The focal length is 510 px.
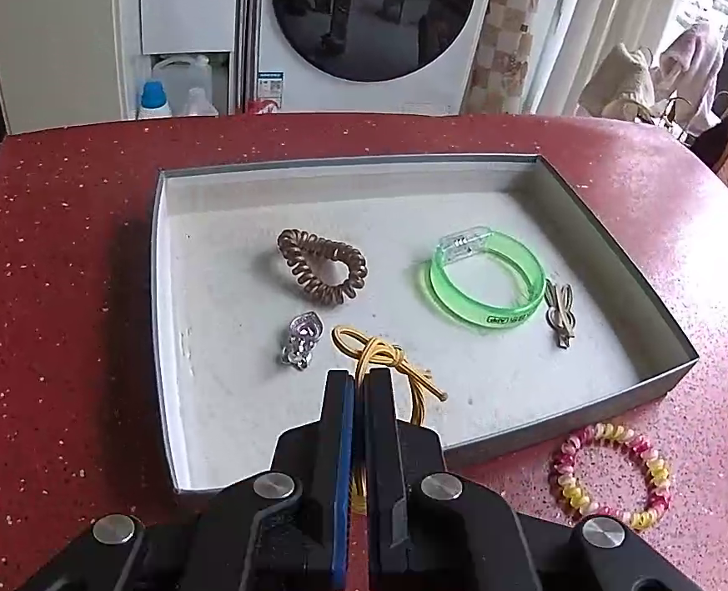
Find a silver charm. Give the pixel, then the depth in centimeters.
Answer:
(300, 340), 27.2 centimeters

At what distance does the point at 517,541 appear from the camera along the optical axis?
67mm

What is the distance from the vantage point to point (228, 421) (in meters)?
0.24

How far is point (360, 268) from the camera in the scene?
0.956 feet

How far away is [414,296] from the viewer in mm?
311

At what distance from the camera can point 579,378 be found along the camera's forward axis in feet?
0.94

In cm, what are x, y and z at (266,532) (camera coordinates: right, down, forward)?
(-1.5, 3.8, 7.4)

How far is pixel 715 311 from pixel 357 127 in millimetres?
353

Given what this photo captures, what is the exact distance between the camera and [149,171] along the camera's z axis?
366 mm

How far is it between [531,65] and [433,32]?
37.8 centimetres

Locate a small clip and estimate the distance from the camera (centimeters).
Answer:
(560, 310), 31.5 centimeters

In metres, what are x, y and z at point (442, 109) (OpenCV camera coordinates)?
(0.222, -0.518, 1.364)

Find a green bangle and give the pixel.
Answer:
[484, 281]

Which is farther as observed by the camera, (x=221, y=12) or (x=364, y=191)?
(x=221, y=12)

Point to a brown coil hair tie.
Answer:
[323, 265]

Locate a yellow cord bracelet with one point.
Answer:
(387,358)

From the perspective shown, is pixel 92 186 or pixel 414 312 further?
pixel 92 186

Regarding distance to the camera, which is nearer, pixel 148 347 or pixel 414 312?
pixel 148 347

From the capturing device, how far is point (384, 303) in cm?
30.4

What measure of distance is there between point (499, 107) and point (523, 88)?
0.318 ft

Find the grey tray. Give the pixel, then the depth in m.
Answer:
(638, 281), 0.309 m

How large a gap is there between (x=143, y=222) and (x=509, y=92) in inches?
52.73

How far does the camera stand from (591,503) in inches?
8.96
